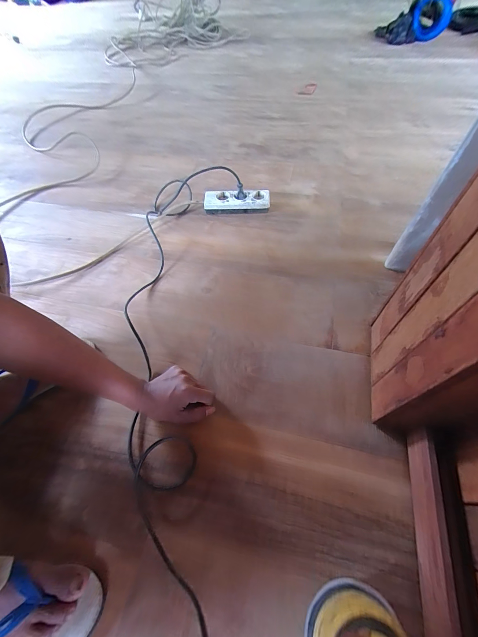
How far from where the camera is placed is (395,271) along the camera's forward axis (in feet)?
2.08

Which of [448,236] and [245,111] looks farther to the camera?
[245,111]

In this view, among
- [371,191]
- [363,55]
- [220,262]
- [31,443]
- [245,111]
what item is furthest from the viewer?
[363,55]

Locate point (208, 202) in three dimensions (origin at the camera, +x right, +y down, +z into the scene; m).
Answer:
(-0.088, -0.336, 0.768)

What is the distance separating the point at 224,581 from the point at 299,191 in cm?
91.1

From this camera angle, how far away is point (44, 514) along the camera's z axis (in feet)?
1.40

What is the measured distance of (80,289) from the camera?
66.1 cm

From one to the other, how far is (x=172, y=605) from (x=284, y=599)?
0.15 m

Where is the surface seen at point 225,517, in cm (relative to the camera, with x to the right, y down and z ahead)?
(-2.0, 30.0, 40.7)

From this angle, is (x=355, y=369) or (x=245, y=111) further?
(x=245, y=111)

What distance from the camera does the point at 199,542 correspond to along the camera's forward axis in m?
0.39

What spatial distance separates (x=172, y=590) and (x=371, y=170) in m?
1.12

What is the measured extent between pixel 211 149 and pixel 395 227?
2.341 feet

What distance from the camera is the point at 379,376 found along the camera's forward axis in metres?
0.47

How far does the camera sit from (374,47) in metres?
1.34

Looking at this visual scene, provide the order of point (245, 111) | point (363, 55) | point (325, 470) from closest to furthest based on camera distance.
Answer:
point (325, 470) → point (245, 111) → point (363, 55)

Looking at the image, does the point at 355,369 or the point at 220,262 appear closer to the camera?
the point at 355,369

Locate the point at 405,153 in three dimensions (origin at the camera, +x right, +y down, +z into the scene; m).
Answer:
(0.572, -0.569, 0.917)

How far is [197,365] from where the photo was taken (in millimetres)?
547

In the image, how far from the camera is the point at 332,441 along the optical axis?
1.494 ft

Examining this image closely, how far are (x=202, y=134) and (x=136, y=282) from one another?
2.507 ft

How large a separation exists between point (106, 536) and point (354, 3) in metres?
2.87

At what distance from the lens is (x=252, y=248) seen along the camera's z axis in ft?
2.34
